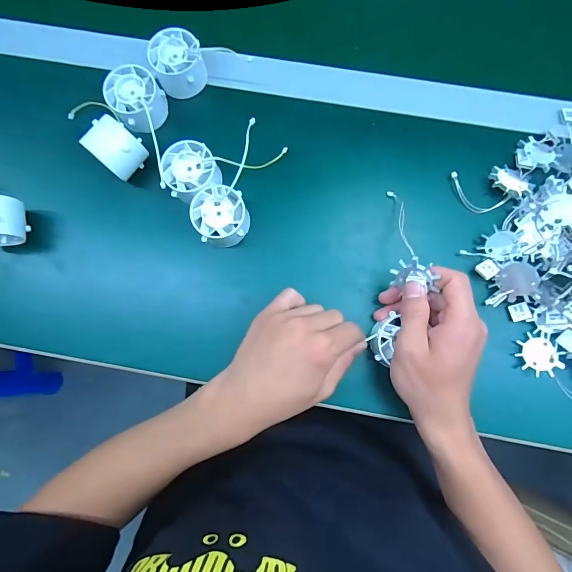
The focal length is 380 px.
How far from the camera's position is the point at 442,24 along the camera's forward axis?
72.8 cm

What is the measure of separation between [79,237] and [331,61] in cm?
71.4

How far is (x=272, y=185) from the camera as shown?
430 mm

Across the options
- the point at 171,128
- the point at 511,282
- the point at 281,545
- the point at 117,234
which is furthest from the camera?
the point at 117,234

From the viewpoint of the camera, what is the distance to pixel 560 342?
13.29 inches

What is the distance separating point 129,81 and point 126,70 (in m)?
0.013

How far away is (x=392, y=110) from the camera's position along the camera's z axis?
378 mm

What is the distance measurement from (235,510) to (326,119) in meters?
0.368

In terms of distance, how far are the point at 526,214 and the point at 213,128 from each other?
1.068 feet

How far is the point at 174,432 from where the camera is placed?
294 millimetres

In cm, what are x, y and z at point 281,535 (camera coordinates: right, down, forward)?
(-0.3, 16.0, 24.1)

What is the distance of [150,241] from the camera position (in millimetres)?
459

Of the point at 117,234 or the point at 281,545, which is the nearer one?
the point at 281,545

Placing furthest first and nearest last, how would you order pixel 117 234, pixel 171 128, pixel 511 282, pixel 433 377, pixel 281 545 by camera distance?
pixel 117 234, pixel 171 128, pixel 511 282, pixel 433 377, pixel 281 545

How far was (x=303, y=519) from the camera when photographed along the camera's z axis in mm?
262

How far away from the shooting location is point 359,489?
310mm

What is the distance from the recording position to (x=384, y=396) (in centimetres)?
36.3

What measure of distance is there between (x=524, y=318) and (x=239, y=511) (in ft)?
0.978

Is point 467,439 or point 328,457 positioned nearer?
point 467,439

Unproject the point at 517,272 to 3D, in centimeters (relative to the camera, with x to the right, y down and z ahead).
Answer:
(20.7, -1.2, 33.5)

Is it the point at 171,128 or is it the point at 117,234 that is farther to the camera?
the point at 117,234

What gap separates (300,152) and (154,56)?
0.168 metres

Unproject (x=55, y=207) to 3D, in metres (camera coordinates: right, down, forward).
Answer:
(-0.246, -0.084, 0.401)
